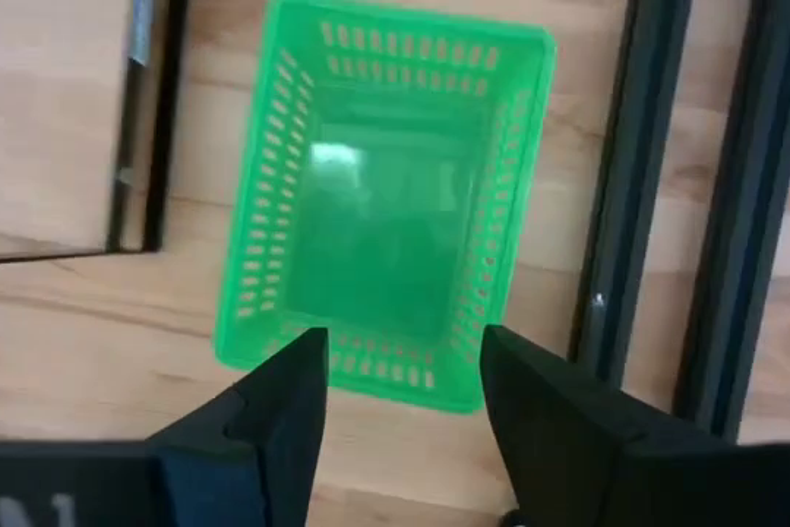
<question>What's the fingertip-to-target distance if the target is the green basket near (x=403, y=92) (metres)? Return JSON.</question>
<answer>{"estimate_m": 0.17}</answer>
